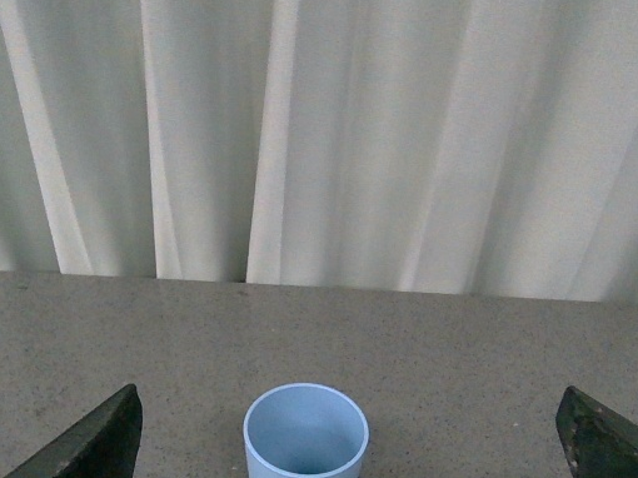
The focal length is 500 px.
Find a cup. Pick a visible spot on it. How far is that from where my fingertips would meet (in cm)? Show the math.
Where the fingertips would meet: pixel (342, 404), depth ~ 10.2 cm
Cup: pixel (305, 434), depth ~ 36.7 cm
Forward = object depth - fingertip depth = 36.7 - 10.2 = 26.5 cm
Right of the fingertips ~ -0.4 cm
Down from the fingertips ~ 7.8 cm
Total distance = sqrt(forward**2 + right**2 + down**2) = sqrt(26.5**2 + (-0.4)**2 + 7.8**2) = 27.6 cm
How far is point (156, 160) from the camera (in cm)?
56.8
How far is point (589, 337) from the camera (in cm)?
58.4
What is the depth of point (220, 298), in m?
0.641
